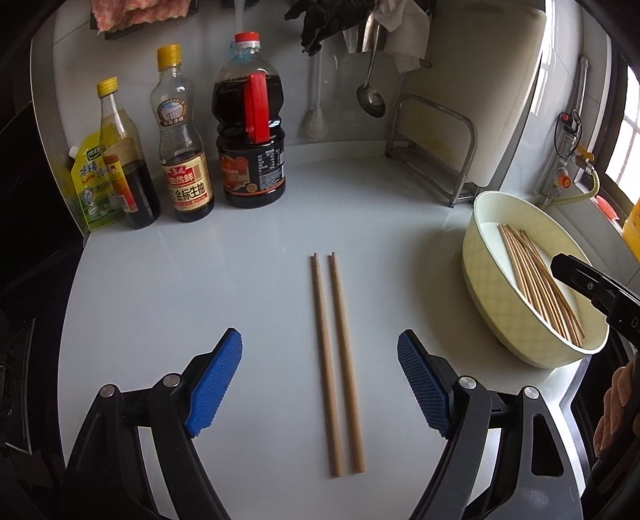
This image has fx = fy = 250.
pixel (465,267) z distance from camera: 268mm
viewer distance to the metal rack at (436,148): 393mm
camera-to-pixel (378,466) distance: 149mm
farther of pixel (322,360) and pixel (375,190): pixel (375,190)
depth margin pixel (447,247) over pixel (449,312): 75mm
sensor-to-pixel (204,351) distance: 210mm
3D distance between pixel (378,466) and the metal rack at (436,148): 494mm
